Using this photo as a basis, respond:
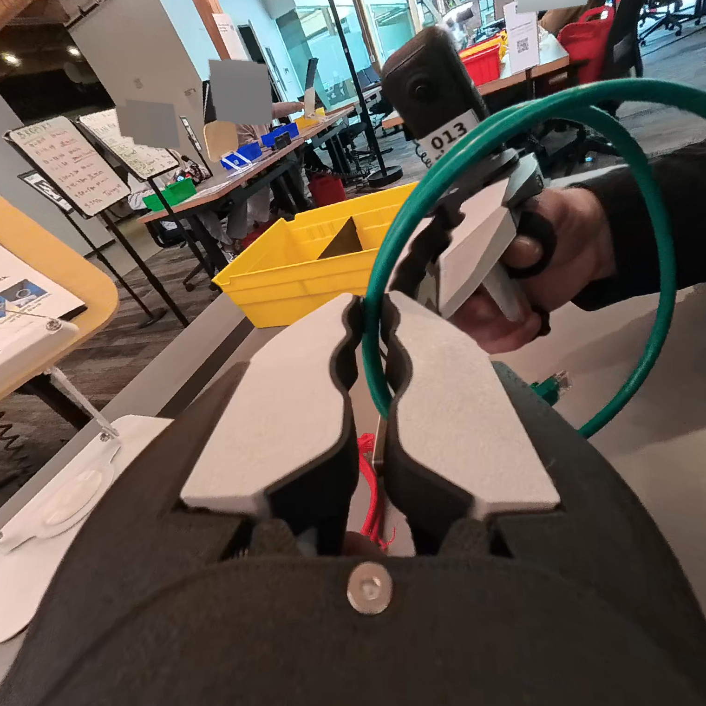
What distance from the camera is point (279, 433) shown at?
0.254 ft

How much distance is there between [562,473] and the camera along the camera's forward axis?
0.067 meters

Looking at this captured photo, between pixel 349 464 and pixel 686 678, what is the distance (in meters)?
0.055

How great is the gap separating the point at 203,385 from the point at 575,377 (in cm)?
45.6

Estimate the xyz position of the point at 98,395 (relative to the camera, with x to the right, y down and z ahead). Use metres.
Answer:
(-1.525, 0.242, 2.393)

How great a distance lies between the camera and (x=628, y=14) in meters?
1.578

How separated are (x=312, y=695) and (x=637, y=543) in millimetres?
50

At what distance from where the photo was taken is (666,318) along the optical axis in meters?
0.162

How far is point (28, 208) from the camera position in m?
4.944

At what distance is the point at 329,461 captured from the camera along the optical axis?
7.1 cm

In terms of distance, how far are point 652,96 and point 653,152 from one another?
9.528 feet

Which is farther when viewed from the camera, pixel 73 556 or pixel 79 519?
pixel 79 519

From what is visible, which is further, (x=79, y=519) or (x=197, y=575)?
(x=79, y=519)

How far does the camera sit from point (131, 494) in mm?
68

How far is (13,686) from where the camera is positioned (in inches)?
1.94

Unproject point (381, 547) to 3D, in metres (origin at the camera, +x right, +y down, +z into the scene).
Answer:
(0.022, 0.135, 0.273)

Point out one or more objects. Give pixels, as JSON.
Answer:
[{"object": "green ethernet cord", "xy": [661, 249]}]
